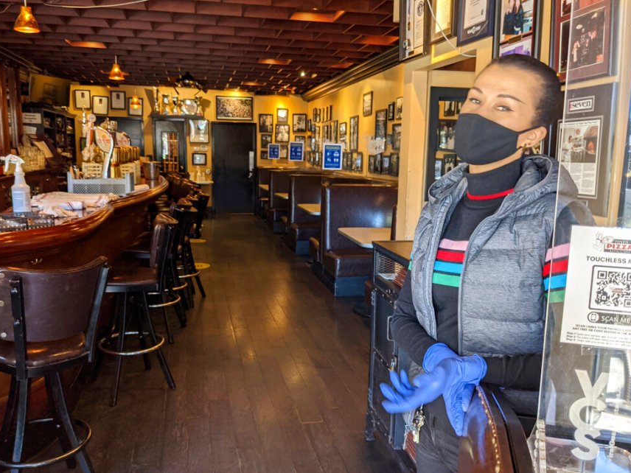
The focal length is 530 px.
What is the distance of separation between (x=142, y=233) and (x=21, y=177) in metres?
2.28

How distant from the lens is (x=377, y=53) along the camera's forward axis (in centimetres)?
837

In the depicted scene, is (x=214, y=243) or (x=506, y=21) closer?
(x=506, y=21)

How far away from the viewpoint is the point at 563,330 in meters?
0.96

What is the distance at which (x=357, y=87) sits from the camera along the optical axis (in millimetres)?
9640

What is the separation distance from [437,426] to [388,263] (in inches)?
60.6

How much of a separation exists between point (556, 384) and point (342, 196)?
5.30 metres

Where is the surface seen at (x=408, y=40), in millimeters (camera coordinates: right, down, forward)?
(645, -1354, 3694)

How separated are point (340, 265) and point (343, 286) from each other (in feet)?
0.80

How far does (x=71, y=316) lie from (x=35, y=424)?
3.51 ft

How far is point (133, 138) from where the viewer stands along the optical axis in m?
13.3

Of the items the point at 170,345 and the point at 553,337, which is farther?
the point at 170,345

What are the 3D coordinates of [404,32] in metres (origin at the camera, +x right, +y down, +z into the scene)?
(0.63, -1.45, 3.79)

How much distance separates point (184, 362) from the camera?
3.98m

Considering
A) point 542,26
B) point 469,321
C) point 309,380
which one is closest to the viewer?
point 469,321

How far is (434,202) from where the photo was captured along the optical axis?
1614 millimetres

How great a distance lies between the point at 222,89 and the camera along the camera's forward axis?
13488 millimetres

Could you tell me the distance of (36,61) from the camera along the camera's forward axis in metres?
10.1

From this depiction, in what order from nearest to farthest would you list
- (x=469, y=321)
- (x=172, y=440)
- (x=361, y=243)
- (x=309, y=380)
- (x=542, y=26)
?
(x=469, y=321) < (x=542, y=26) < (x=172, y=440) < (x=309, y=380) < (x=361, y=243)

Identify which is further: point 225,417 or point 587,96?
point 225,417

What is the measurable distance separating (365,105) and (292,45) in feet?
5.88

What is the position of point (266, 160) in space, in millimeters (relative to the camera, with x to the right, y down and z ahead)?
(-1289, -1987, 14049)

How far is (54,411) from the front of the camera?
103 inches
